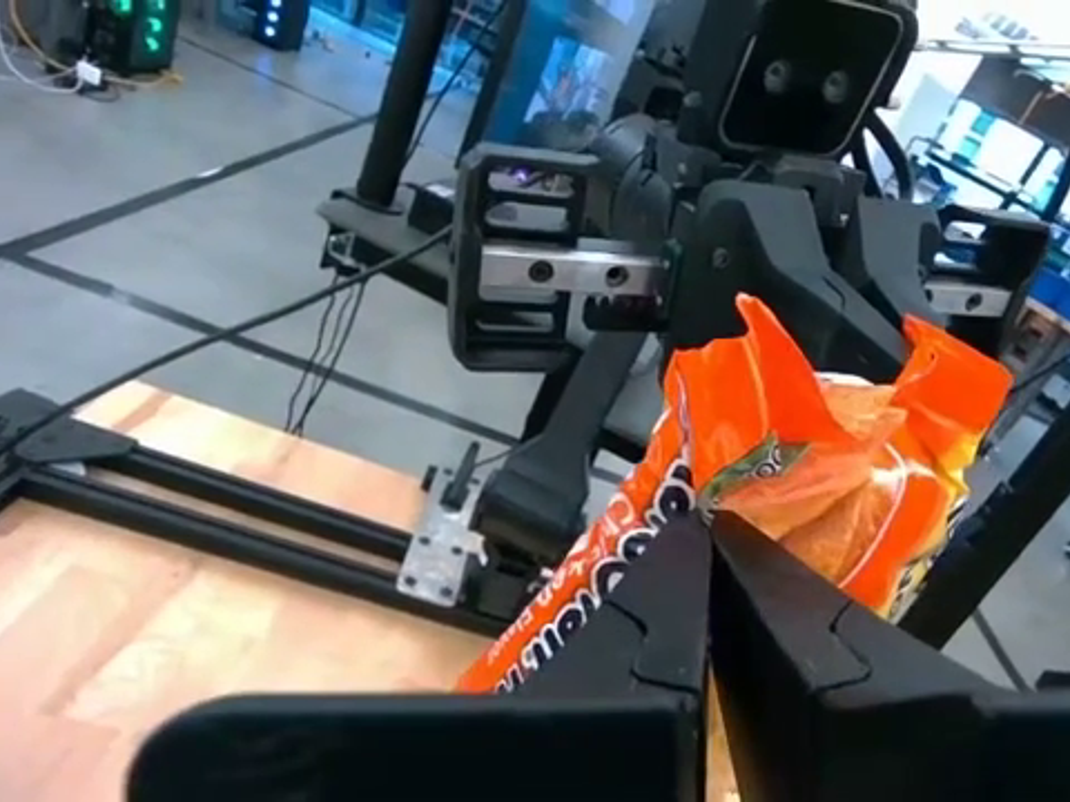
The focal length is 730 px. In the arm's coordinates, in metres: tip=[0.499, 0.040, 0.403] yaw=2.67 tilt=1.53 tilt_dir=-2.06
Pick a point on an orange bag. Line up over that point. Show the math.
Orange bag: at (805, 482)
Spot straight below the gripper: (696, 534)
Error right in the picture ≈ 0.010 m
Error up in the picture ≈ -0.002 m
Picture right, in the arm's axes = (cos(yaw), sin(yaw)) = (cos(2.67), sin(2.67)) = (-0.891, 0.454)
Picture up, in the arm's axes = (-sin(yaw), cos(yaw)) = (-0.454, -0.891)
Move = error right * picture right + error up * picture up = 0.010 * (-0.891, 0.454) + (-0.002) * (-0.454, -0.891) = (-0.008, 0.006) m
Target = tip + move = (0.499, 0.040) + (-0.008, 0.006) = (0.491, 0.046) m
Distance to move = sqrt((-0.008)^2 + 0.006^2) = 0.010 m
Lined up before the move (within 0.02 m)? 0.010 < 0.02, so yes
